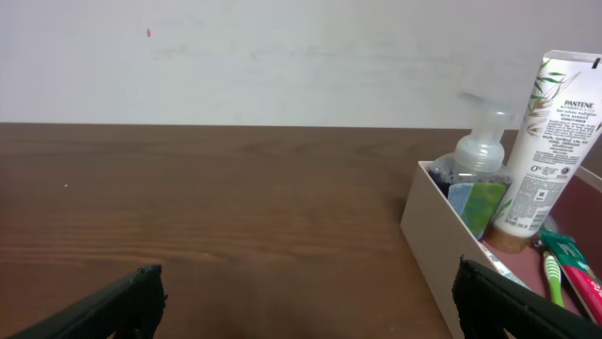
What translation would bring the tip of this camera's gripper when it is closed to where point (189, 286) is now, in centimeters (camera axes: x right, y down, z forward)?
(-10.6, 7.5, 18.9)

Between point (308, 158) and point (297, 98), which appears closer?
point (308, 158)

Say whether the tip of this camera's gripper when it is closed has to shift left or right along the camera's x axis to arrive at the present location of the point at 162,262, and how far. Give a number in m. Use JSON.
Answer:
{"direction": "left", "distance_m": 0.142}

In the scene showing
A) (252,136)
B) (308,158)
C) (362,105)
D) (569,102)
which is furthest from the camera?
(362,105)

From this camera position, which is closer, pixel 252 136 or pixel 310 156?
pixel 310 156

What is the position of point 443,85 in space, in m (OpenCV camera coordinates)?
(0.276, -0.169, 0.603)

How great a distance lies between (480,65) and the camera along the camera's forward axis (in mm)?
587

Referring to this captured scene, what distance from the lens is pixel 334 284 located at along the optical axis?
0.296 meters

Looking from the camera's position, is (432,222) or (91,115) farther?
(91,115)

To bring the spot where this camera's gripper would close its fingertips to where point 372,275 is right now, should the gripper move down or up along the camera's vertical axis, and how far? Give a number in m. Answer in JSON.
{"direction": "down", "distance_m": 0.072}

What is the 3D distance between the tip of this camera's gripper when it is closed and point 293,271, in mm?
223

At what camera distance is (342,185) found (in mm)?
444

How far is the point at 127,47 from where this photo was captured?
520mm

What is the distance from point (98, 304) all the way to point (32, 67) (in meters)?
0.658

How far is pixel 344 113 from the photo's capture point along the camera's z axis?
61.6cm

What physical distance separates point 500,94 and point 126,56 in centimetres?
72.2

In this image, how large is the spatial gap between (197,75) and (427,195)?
449mm

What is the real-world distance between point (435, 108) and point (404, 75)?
0.341 ft

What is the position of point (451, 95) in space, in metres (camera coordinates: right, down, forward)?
(0.300, -0.152, 0.616)

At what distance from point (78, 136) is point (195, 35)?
10.72 inches

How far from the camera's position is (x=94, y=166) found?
1.485ft

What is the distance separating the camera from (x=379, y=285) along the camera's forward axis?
29.8 cm

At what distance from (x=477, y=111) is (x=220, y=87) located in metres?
0.526

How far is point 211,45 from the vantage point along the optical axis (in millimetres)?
530

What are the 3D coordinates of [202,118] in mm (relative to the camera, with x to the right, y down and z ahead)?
(-198, -102, 597)

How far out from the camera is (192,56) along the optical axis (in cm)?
53.6

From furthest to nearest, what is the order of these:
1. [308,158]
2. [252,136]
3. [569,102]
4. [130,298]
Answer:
[252,136] > [308,158] > [569,102] > [130,298]
